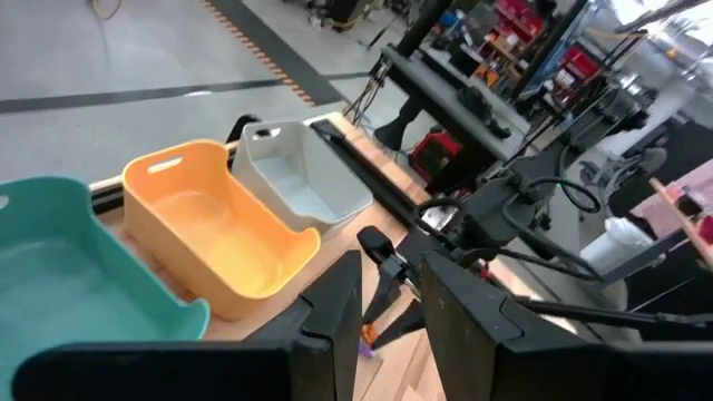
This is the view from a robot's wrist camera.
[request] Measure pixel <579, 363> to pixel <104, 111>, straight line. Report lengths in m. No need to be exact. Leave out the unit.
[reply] 2.02
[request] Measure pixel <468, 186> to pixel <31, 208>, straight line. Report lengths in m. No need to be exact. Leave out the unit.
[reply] 0.91
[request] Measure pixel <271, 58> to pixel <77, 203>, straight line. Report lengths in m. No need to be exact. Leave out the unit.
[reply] 2.86
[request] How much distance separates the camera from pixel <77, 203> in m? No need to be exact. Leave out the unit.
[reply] 0.33
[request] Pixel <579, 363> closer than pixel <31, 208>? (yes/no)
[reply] yes
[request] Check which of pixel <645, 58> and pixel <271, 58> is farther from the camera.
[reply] pixel <645, 58>
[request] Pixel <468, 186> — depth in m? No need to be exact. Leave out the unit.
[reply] 1.00
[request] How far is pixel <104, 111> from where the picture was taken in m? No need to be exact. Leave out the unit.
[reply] 1.62
